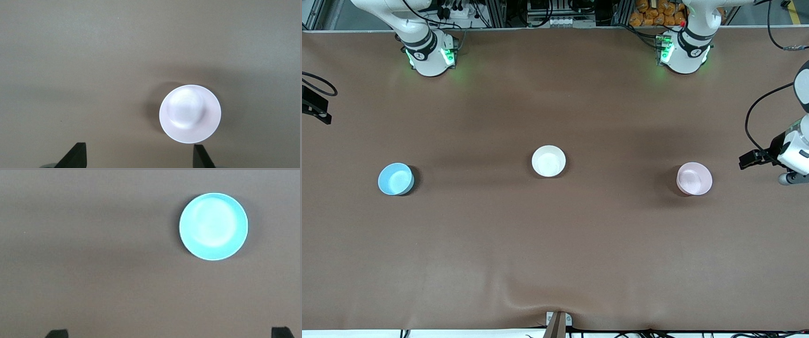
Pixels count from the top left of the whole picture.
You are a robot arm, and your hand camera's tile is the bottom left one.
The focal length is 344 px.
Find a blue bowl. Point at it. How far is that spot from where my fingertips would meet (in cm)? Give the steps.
Where the fingertips would meet: at (170, 334), depth ≈ 16.4 cm
Blue bowl: at (213, 226), depth ≈ 62.5 cm
Forward = object depth − fingertip depth = 62.5 − 16.4 = 46.1 cm
Right of the fingertips ≈ 4.8 cm
Down from the fingertips ≈ -2.8 cm
Distance = √(forward² + right² + down²) = √(46.1² + 4.8² + (-2.8)²) = 46.4 cm
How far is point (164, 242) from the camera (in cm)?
64.7
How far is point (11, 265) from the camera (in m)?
0.648
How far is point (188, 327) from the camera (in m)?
0.667
